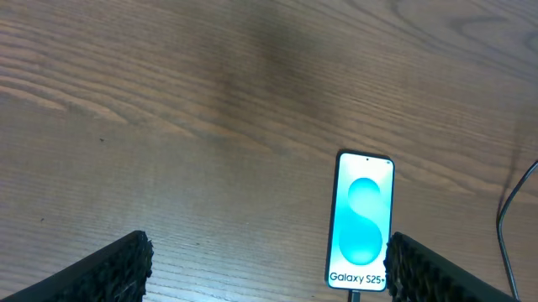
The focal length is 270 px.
1. What distance lies between the phone and the tips of the gripper, in cm?
about 25.4 centimetres
